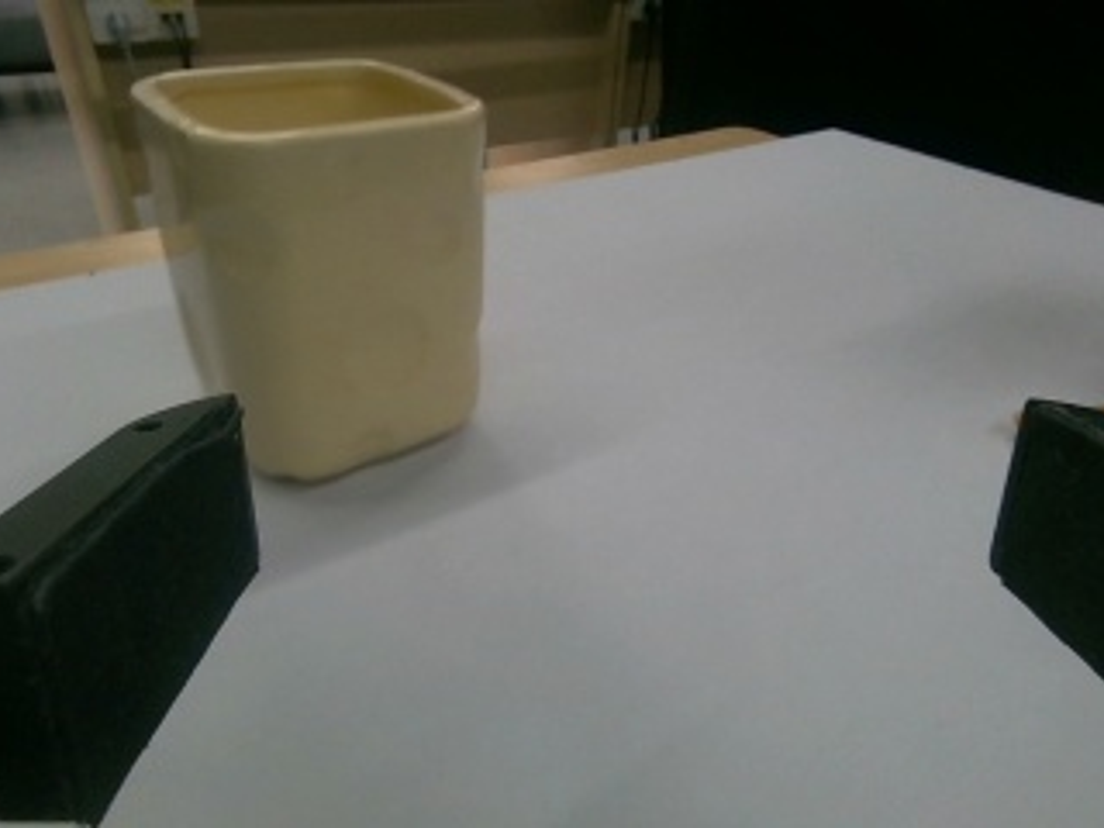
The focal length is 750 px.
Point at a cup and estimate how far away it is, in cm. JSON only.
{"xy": [315, 260], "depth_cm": 19.6}
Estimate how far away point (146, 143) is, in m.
0.211
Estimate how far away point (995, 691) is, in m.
0.193
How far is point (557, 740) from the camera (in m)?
0.176
